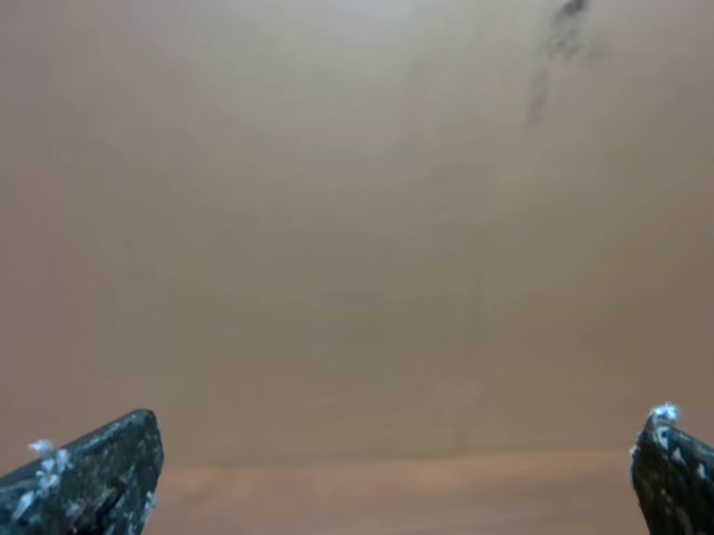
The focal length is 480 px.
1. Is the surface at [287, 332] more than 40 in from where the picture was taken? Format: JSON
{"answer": false}
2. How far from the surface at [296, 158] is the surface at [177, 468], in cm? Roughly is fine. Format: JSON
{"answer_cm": 44}
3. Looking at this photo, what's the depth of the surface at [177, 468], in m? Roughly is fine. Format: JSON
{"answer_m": 0.66}
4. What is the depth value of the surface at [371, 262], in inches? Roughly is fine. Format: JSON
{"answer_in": 27}
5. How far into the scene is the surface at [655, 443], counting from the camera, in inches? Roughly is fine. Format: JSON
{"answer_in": 3}
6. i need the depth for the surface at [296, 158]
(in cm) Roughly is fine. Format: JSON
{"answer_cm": 64}
